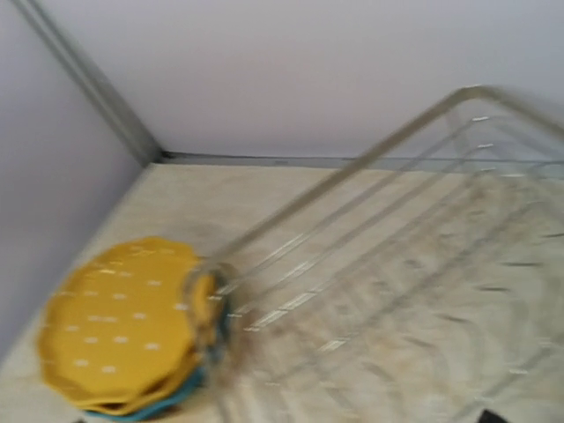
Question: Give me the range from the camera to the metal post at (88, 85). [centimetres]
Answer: 69.2 cm

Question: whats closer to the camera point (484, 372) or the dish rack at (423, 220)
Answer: Point (484, 372)

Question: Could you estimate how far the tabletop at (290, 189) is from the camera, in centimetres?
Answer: 56.1 cm

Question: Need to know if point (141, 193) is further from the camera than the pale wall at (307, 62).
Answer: Yes

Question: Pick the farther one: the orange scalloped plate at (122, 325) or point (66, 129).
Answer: Point (66, 129)

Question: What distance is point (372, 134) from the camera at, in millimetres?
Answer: 529 mm

